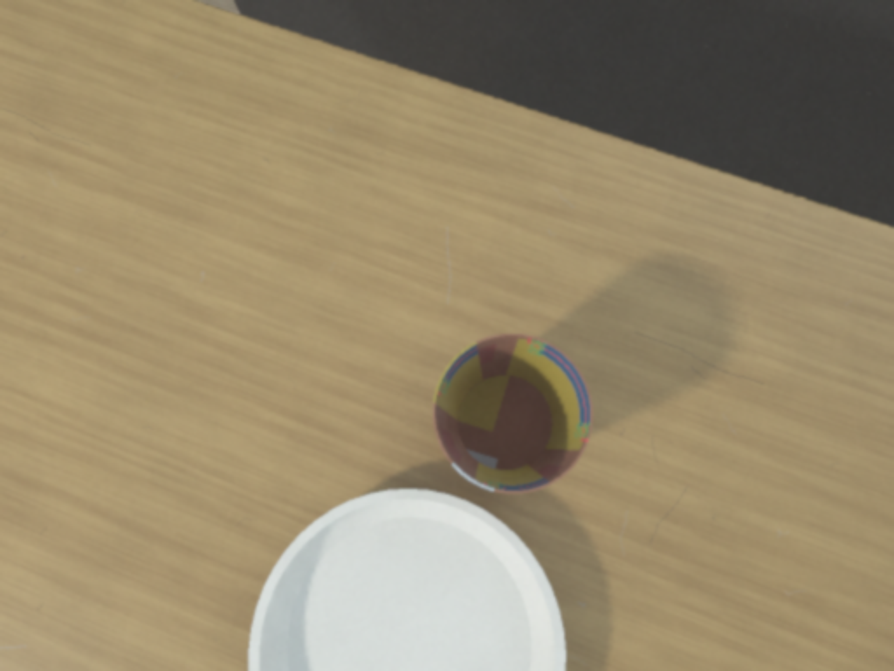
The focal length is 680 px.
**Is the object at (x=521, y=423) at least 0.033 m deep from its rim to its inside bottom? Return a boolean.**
True

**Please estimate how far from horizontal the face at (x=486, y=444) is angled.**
0°

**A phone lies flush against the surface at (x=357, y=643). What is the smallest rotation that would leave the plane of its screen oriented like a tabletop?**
0°

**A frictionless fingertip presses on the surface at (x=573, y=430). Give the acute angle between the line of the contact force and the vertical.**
82°

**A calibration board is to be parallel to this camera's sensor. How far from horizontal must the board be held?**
12°

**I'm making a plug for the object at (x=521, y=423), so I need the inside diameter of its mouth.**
0.064 m

